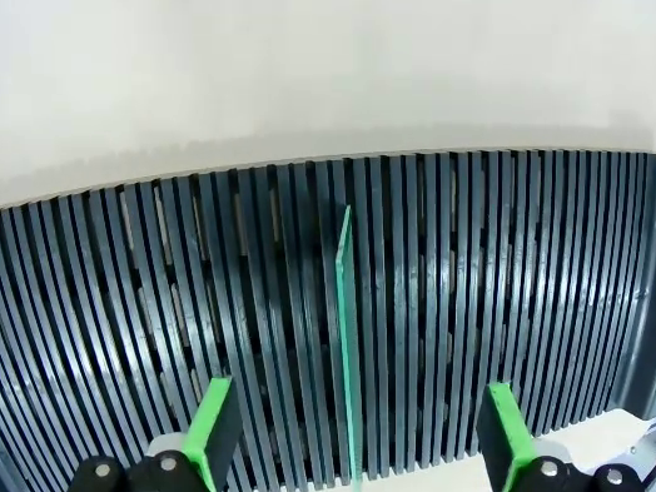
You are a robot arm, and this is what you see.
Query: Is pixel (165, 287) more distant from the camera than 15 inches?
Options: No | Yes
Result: No
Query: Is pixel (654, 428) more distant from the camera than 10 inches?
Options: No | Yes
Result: Yes
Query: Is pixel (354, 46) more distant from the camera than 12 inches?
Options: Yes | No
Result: No
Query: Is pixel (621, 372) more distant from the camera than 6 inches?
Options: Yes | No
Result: Yes
